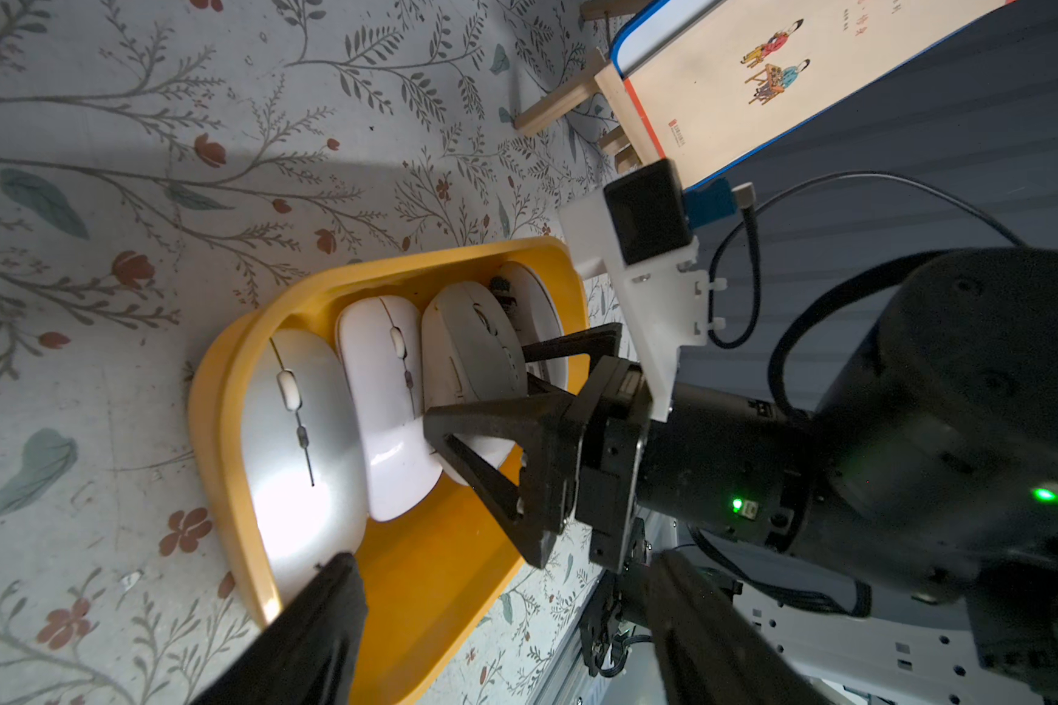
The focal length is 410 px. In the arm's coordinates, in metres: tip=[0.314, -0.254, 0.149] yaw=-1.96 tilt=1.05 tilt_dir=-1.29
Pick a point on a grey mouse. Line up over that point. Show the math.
Grey mouse: pixel (297, 435)
Spot straight below the gripper: (283, 500)
Offset right in the image: about 0.005 m
Offset up in the image: about 0.023 m
Image right, in the arm's axes = (cos(yaw), sin(yaw)) = (cos(-1.96), sin(-1.96)) = (-0.379, -0.925)
Image up, in the arm's axes = (-sin(yaw), cos(yaw)) = (0.925, -0.379)
Move = offset right * image right + offset up * image up = 0.005 * (-0.379, -0.925) + 0.023 * (0.925, -0.379) = (0.019, -0.013) m
New position = tip + move = (0.314, -0.254) + (0.019, -0.013) = (0.333, -0.267) m
Length of the move = sqrt(0.019^2 + (-0.013)^2) = 0.023 m
Lined up before the move (within 0.02 m)? 0.023 >= 0.02, so no
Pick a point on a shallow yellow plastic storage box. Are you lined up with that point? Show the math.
Shallow yellow plastic storage box: pixel (439, 559)
Spot straight below the gripper: (283, 500)
Offset right in the image: about 0.090 m
Offset up in the image: about -0.049 m
Image right, in the arm's axes = (cos(yaw), sin(yaw)) = (cos(-1.96), sin(-1.96)) = (-0.379, -0.925)
Image up, in the arm's axes = (-sin(yaw), cos(yaw)) = (0.925, -0.379)
Move = offset right * image right + offset up * image up = 0.090 * (-0.379, -0.925) + (-0.049) * (0.925, -0.379) = (-0.079, -0.065) m
New position = tip + move = (0.314, -0.254) + (-0.079, -0.065) = (0.235, -0.319) m
Length of the move = sqrt((-0.079)^2 + (-0.065)^2) = 0.102 m
Lined up (within 0.02 m)? 0.102 >= 0.02, so no
